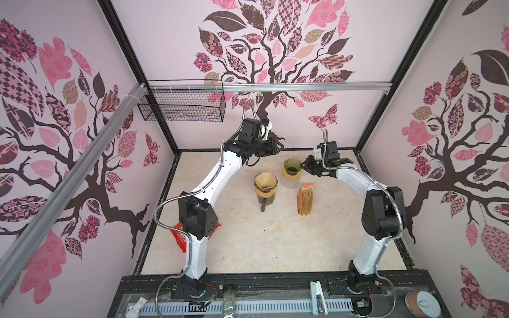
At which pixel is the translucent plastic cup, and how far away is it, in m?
(287, 184), 1.036 m
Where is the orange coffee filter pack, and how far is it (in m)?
(305, 196), 0.917 m
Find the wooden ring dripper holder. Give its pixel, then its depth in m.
(265, 195), 0.904 m
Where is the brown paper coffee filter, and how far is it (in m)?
(264, 179), 0.905 m
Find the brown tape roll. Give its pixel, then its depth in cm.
(423, 304), 66.7 cm
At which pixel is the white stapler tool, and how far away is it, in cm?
(318, 303), 70.5 cm
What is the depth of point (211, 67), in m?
0.878
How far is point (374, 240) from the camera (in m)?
0.546
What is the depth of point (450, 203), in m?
0.690
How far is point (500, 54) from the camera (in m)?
0.543
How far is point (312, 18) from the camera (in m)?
0.743
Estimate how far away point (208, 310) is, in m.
0.708
